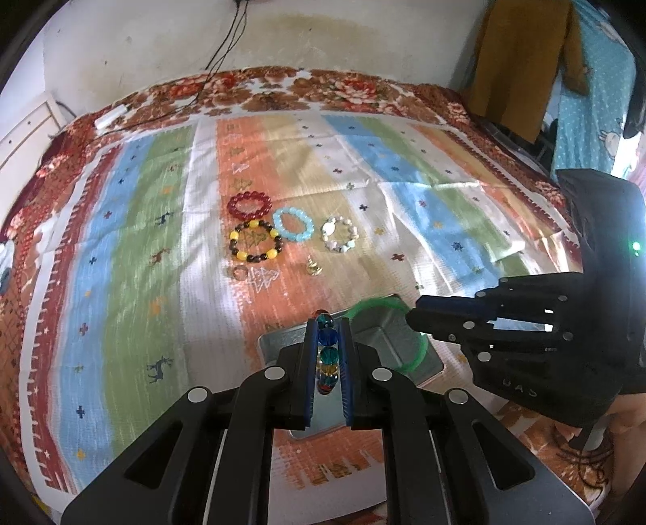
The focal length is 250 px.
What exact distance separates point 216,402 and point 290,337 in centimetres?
13.9

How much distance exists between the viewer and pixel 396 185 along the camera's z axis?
0.46m

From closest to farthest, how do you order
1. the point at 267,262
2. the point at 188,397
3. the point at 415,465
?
1. the point at 415,465
2. the point at 188,397
3. the point at 267,262

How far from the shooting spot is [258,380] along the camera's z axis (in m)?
0.07

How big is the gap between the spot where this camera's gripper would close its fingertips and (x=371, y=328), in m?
0.14

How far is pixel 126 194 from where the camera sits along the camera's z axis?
13.93 inches

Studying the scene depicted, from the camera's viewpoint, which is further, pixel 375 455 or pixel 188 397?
pixel 375 455

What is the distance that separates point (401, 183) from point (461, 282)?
240mm

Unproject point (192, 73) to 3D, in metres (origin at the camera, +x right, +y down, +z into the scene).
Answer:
(-0.541, -0.778, 0.657)

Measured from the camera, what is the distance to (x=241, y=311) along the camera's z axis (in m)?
0.27

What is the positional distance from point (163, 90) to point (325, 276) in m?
1.00

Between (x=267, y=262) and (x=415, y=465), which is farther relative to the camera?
(x=267, y=262)

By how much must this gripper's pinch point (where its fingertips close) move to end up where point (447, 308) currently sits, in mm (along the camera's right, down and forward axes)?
(77, -8, 15)

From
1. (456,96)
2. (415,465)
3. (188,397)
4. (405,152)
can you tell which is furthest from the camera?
(456,96)

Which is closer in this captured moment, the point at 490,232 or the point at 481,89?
the point at 490,232

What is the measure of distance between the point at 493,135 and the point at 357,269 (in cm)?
114.0

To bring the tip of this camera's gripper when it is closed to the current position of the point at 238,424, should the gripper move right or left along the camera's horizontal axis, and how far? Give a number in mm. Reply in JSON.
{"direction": "left", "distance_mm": 23}

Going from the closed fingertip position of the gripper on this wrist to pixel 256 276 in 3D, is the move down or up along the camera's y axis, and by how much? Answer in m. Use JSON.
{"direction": "up", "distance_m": 0.023}

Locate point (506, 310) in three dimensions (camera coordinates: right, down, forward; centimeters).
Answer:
(12.0, 2.9, 13.3)

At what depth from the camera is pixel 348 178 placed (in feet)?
1.50

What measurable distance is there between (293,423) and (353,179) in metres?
0.45

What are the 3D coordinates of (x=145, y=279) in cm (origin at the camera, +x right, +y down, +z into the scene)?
(-24.3, 1.6, 26.6)

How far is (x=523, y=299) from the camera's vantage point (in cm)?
12.3

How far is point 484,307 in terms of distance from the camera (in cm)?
13.5

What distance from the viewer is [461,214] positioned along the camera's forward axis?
0.46 meters

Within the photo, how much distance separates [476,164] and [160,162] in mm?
923

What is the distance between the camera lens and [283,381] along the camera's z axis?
0.07m
